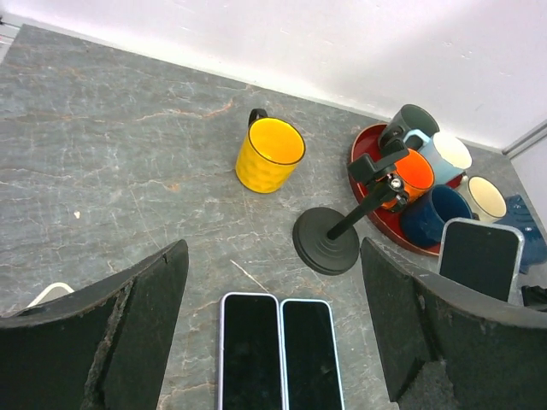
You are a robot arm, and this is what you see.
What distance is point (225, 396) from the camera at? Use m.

0.363 metres

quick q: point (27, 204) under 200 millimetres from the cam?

no

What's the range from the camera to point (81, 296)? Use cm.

8.6 centimetres

